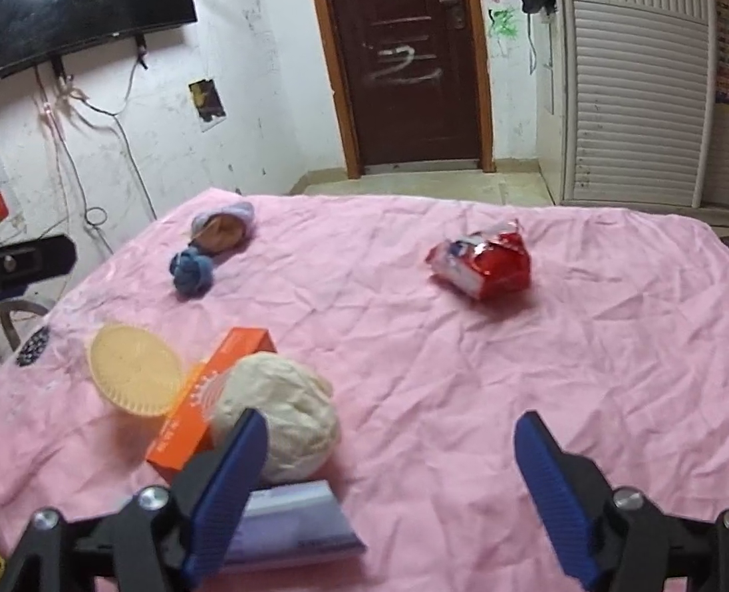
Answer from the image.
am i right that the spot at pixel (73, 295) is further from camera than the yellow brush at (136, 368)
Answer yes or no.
yes
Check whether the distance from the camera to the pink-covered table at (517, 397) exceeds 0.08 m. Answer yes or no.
yes
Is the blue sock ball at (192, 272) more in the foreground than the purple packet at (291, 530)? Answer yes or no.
no
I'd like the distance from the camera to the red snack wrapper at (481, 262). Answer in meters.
0.221 m
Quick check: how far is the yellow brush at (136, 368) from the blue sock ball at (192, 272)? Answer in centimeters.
10.4 cm
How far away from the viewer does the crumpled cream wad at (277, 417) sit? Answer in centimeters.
15.5 cm
